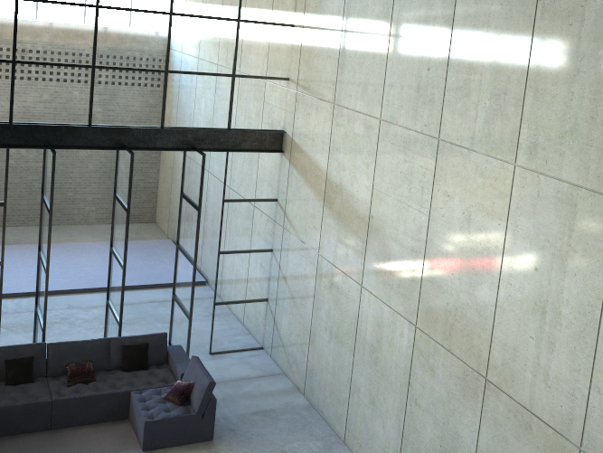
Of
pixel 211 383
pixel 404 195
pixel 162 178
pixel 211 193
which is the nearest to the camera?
pixel 404 195

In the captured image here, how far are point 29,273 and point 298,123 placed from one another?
711cm

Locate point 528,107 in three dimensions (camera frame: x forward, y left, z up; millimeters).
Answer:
(7594, -2231, 1163)

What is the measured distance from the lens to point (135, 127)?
39.9 ft

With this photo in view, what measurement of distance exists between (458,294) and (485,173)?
1.42 meters

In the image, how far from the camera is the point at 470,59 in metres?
8.42

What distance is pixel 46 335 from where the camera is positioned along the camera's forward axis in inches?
556

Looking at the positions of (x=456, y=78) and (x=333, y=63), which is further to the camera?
(x=333, y=63)

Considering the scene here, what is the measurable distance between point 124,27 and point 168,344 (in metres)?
5.48

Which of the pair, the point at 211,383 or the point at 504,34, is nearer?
the point at 504,34

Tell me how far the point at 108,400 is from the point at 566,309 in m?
6.74

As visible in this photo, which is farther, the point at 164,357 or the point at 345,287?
the point at 164,357

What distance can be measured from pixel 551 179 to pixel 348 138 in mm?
4211

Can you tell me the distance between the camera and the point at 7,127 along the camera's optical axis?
11.5 meters

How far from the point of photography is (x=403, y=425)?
1001cm

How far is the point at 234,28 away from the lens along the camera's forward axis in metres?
12.4

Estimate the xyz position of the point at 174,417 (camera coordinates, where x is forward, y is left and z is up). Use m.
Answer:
(10.97, 1.65, -2.46)

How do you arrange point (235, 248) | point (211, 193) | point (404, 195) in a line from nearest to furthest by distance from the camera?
point (404, 195) < point (235, 248) < point (211, 193)

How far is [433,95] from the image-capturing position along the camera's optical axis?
912 centimetres

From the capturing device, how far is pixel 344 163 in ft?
36.9

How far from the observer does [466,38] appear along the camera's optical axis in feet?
27.8

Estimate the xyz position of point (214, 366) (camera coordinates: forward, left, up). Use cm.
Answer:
(1345, 139, -224)

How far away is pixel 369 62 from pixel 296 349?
489cm
